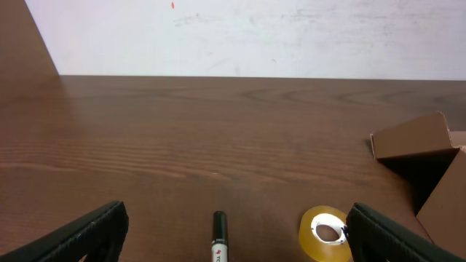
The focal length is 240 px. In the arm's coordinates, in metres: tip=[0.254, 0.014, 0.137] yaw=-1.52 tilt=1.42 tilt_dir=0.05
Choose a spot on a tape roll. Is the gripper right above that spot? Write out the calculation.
Tape roll: at (324, 250)
Where the gripper would land: below the image
Error right in the image ≈ 0.082 m
Error up in the image ≈ 0.058 m
Image right, in the arm's axes = (cos(yaw), sin(yaw)) = (cos(-1.52), sin(-1.52)) = (0.051, -0.999)
Image up, in the arm's axes = (-sin(yaw), cos(yaw)) = (0.999, 0.051)
Move = error right · image right + error up · image up = 0.082 · (0.051, -0.999) + 0.058 · (0.999, 0.051) = (0.062, -0.079) m
Goal = tip + move = (0.254, 0.014) + (0.062, -0.079) = (0.316, -0.065) m
Length of the move = √(0.062² + (-0.079)²) = 0.100 m
Lined up (within 0.02 m)? 0.100 ≥ 0.02, so no
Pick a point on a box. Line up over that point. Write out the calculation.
Box: at (418, 148)
Where the gripper would land: below the image
Error right in the image ≈ 0.198 m
Error up in the image ≈ 0.140 m
Image right, in the arm's axes = (cos(yaw), sin(yaw)) = (cos(-1.52), sin(-1.52)) = (0.051, -0.999)
Image up, in the arm's axes = (-sin(yaw), cos(yaw)) = (0.999, 0.051)
Move = error right · image right + error up · image up = 0.198 · (0.051, -0.999) + 0.140 · (0.999, 0.051) = (0.150, -0.191) m
Goal = tip + move = (0.254, 0.014) + (0.150, -0.191) = (0.404, -0.177) m
Length of the move = √(0.150² + (-0.191)²) = 0.243 m
Lined up before the move (within 0.02 m)? 0.243 ≥ 0.02, so no
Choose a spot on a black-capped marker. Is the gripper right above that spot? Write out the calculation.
Black-capped marker: at (219, 230)
Where the gripper would land: below the image
Error right in the image ≈ -0.018 m
Error up in the image ≈ 0.082 m
Image right, in the arm's axes = (cos(yaw), sin(yaw)) = (cos(-1.52), sin(-1.52)) = (0.051, -0.999)
Image up, in the arm's axes = (-sin(yaw), cos(yaw)) = (0.999, 0.051)
Move = error right · image right + error up · image up = -0.018 · (0.051, -0.999) + 0.082 · (0.999, 0.051) = (0.081, 0.022) m
Goal = tip + move = (0.254, 0.014) + (0.081, 0.022) = (0.335, 0.036) m
Length of the move = √(0.081² + 0.022²) = 0.084 m
Lined up (within 0.02 m)? 0.084 ≥ 0.02, so no
